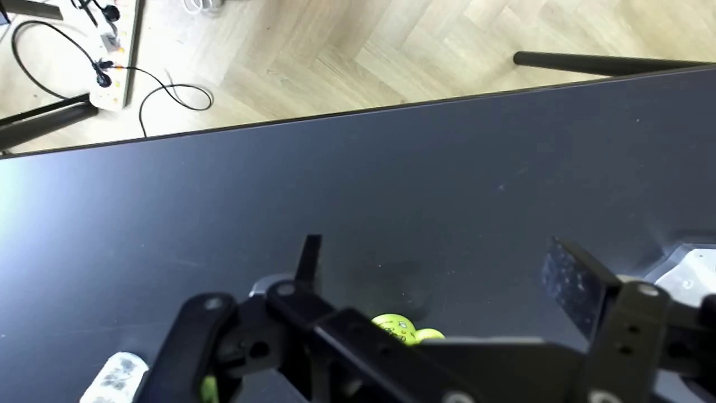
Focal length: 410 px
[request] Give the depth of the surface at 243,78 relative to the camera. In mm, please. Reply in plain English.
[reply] Close to 1248 mm.
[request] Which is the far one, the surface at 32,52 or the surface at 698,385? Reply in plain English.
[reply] The farther one is the surface at 32,52.
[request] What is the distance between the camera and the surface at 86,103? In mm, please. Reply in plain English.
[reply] It's 1233 mm away.
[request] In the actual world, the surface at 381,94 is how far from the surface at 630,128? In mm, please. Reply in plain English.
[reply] It's about 869 mm.
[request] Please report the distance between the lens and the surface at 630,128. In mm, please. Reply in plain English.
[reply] I'd say 541 mm.
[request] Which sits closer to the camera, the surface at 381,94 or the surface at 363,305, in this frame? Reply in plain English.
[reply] That's the surface at 363,305.
